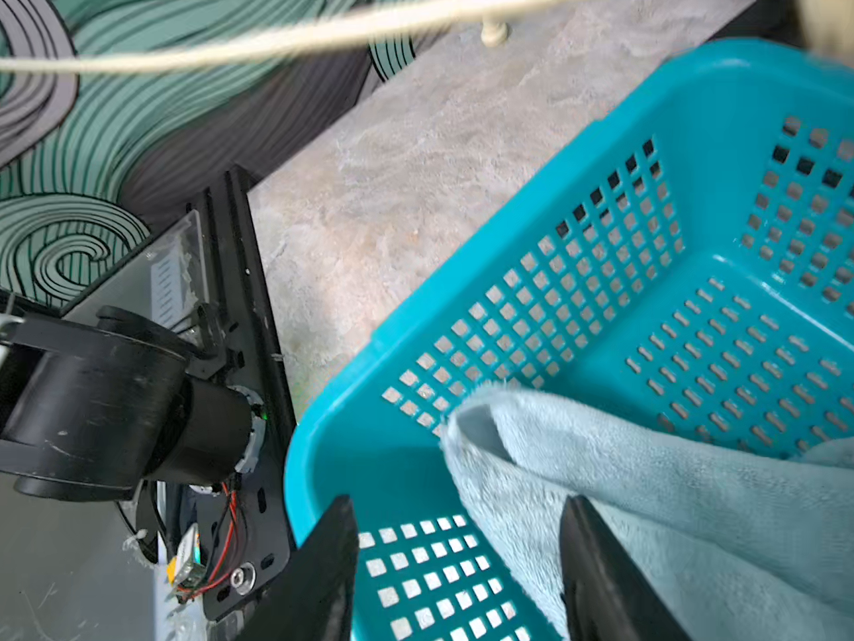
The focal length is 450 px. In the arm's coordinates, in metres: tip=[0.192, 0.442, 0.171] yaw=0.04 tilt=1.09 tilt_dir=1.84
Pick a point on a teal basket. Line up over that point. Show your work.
Teal basket: pixel (782, 267)
Going straight down, the gripper lands at: (582, 555)
Gap right in the picture: about 0.119 m
Gap up in the picture: about 0.115 m
Picture right, in the arm's axes = (cos(yaw), sin(yaw)) = (cos(0.04), sin(0.04)) = (0.999, 0.040)
Picture up, in the arm's axes = (-sin(yaw), cos(yaw)) = (-0.040, 0.999)
Move = gap right * picture right + gap up * picture up = 0.119 * (0.999, 0.040) + 0.115 * (-0.040, 0.999) = (0.114, 0.120) m
Target = tip + move = (0.192, 0.442) + (0.114, 0.120) = (0.306, 0.562) m
Length of the move = sqrt(0.114^2 + 0.120^2) = 0.166 m
Lined up before the move (within 0.02 m)? 0.166 >= 0.02, so no
